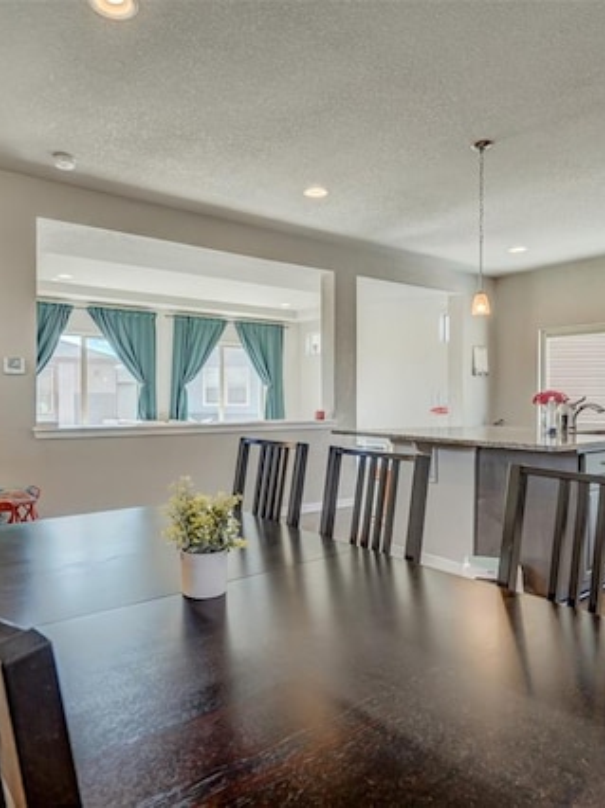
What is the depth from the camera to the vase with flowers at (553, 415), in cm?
412.9
